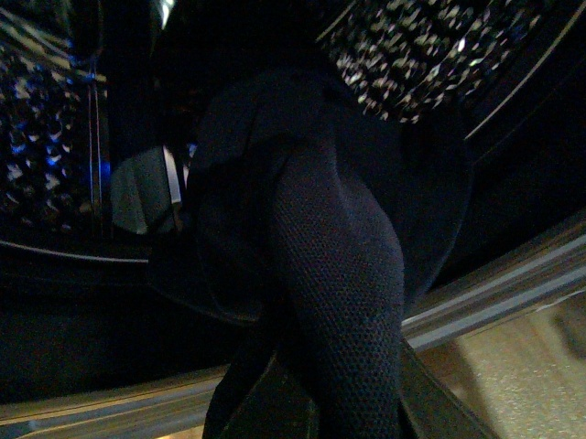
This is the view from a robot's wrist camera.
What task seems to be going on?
Dark fabric seems to be being loaded into or taken out of a washer or dryer.
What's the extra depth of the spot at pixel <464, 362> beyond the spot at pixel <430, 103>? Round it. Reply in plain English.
The spot at pixel <464, 362> sits 13 centimeters further back.
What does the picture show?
A dark piece of fabric hangs out of what looks like a washing machine or dryer drum, in dim light.
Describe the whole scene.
The view looks into a dark, shiny metal drum with a dimpled surface, like that of a washer or dryer. Dark fabric stretches from the drum over its rim toward the bottom of the view. The light is dim, and a speckled beige surface shows at the lower right.
